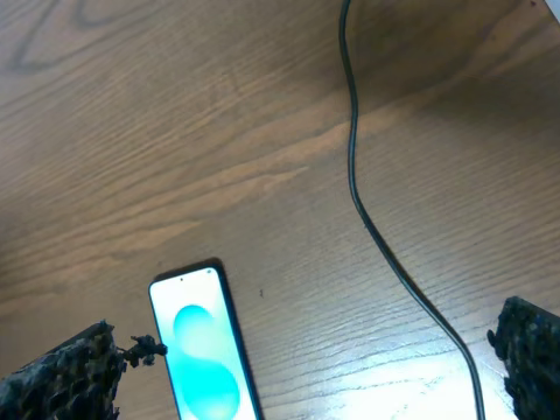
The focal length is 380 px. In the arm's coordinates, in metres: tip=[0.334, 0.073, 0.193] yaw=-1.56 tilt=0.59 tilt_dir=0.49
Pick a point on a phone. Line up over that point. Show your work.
Phone: at (211, 383)
Where the gripper would land: (372, 276)
Offset right in the picture ≈ -0.134 m
Offset up in the picture ≈ -0.093 m
Picture right, in the arm's axes = (cos(yaw), sin(yaw)) = (cos(-1.56), sin(-1.56)) = (0.011, -1.000)
Picture up, in the arm's axes = (-sin(yaw), cos(yaw)) = (1.000, 0.011)
Move = offset right × picture right + offset up × picture up = -0.134 × (0.011, -1.000) + (-0.093) × (1.000, 0.011) = (-0.094, 0.133) m
New position = tip + move = (0.334, 0.073) + (-0.094, 0.133) = (0.240, 0.206) m
Distance to move = √((-0.094)² + 0.133²) = 0.163 m
Lined up before moving (within 0.02 m)? 0.163 ≥ 0.02, so no
